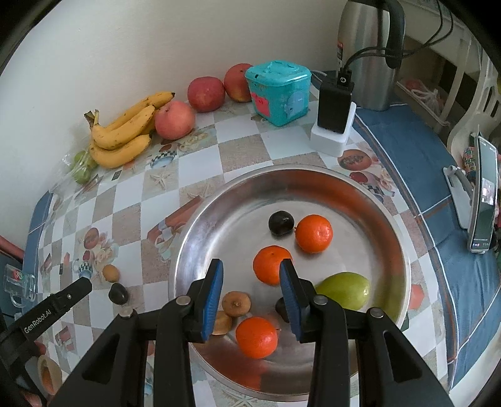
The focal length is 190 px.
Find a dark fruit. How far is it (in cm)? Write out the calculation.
Position in the image: (281, 222)
Edge pixels: (269, 228), (293, 217)
Apparent span = sqrt((293 - 269)^2 + (228 - 217)^2) = 26 px
Real span ≈ 2.6 cm
Depth = focal length * real span / apparent span = 190 * 2.6 / 26 = 19.0 cm
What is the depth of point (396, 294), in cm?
12.9
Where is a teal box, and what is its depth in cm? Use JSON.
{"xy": [279, 85], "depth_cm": 20.4}
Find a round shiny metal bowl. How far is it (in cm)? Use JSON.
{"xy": [228, 228], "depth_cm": 21.1}
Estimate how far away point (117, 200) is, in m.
0.271
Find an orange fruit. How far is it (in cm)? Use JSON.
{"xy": [256, 335], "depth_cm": 13.4}
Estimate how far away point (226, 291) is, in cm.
18.6
